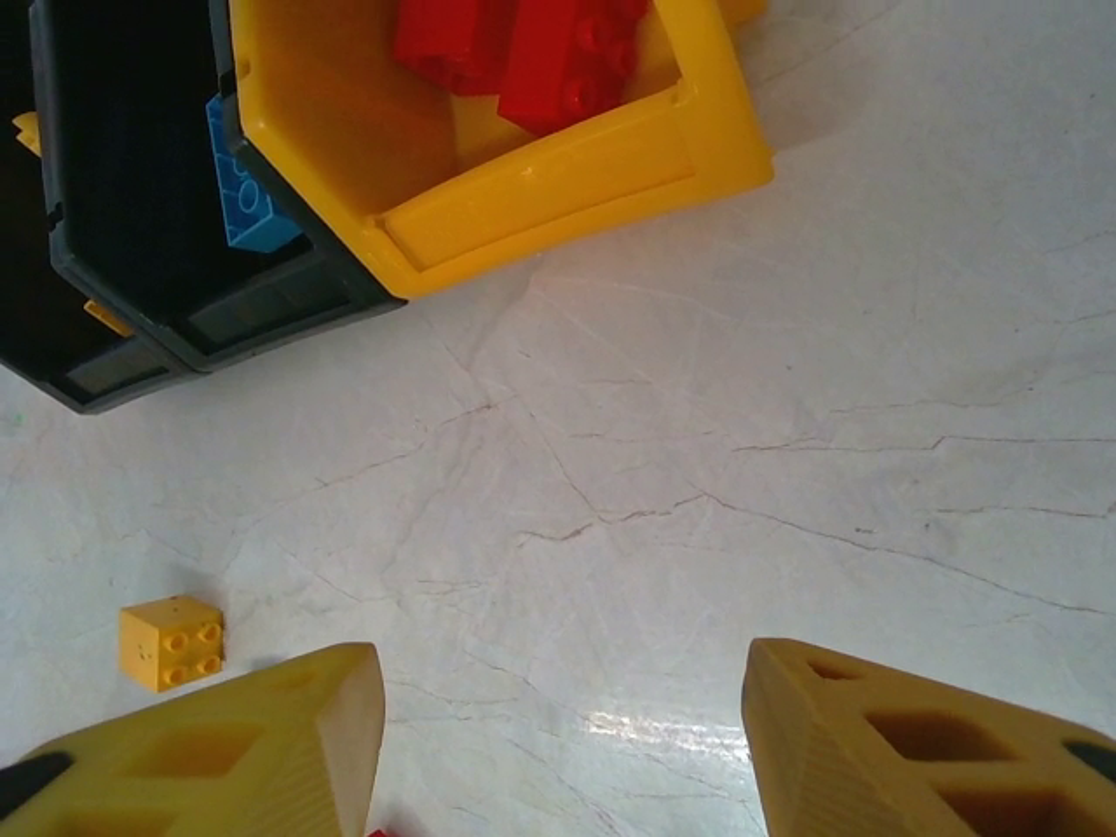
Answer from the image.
Query: Would pushing the red lego at 571,61 to the right, as seen from the camera, move it toward the yellow-orange brick at 171,637?
[1] yes
[2] no
Result: 2
Query: For an observer opposite the camera and looking at it, does the red lego at 571,61 appear to the right of the blue lego at 257,227?
[1] no
[2] yes
Result: 1
Query: In a list sorted by increasing x-coordinate, would an object exactly at the image centre come after or before the blue lego at 257,227?
[1] before
[2] after
Result: 2
Query: If the camera pans right, will the yellow-orange brick at 171,637 drift toward the middle of the frame?
[1] no
[2] yes
Result: 1
